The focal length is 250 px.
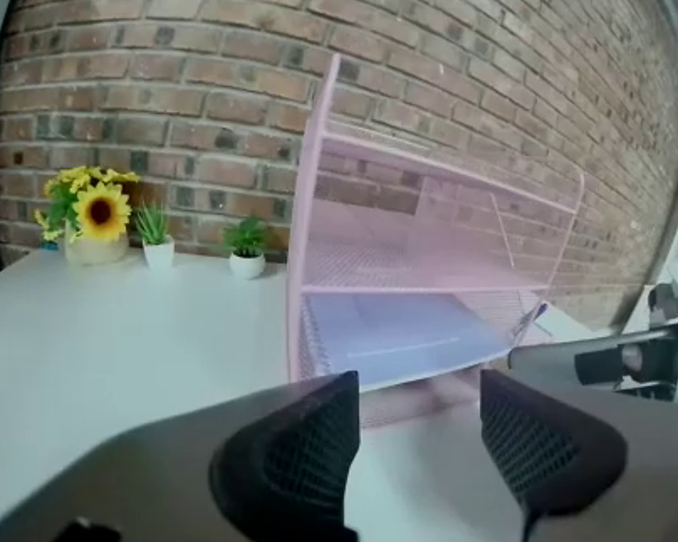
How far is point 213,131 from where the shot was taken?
1.403 ft

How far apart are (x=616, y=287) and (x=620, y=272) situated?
0.405ft

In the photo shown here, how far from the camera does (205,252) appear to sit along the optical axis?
0.52 metres

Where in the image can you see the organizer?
(316, 213)

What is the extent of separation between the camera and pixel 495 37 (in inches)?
14.78

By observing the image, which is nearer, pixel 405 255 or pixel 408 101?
pixel 405 255

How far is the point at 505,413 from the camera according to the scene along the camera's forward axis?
0.07 m

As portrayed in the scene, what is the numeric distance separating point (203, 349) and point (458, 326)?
0.961 ft

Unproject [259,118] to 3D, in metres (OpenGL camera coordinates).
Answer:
(-0.158, 0.271, -0.428)

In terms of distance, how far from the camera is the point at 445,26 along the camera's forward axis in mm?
366

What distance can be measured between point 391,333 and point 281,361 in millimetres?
148

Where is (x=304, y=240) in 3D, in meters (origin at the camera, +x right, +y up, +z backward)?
(-0.018, 0.015, -0.132)

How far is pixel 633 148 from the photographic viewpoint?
549 mm

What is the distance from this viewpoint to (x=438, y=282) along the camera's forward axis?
174 mm

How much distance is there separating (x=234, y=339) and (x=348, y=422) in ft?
0.88

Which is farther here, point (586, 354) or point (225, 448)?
point (586, 354)

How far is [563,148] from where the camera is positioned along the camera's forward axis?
0.52 m

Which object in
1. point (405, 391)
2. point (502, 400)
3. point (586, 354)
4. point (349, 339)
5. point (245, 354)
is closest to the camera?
point (502, 400)
